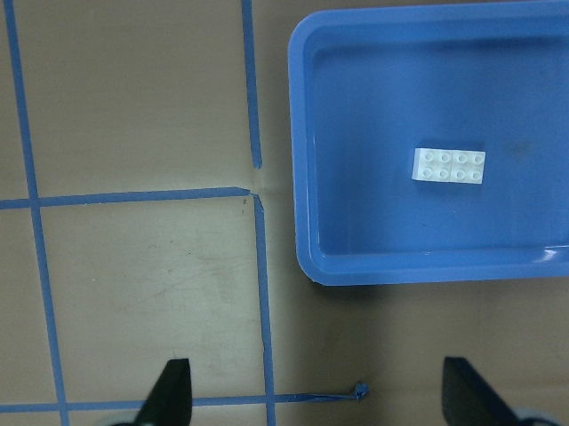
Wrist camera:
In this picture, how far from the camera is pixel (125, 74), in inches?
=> 16.6
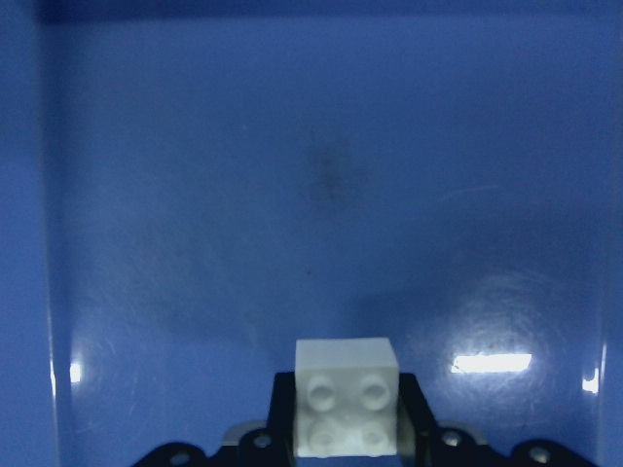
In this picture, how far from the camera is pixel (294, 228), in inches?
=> 6.9
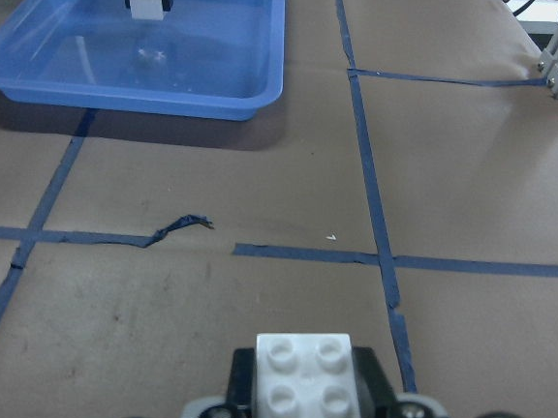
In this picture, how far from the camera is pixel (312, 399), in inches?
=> 5.3
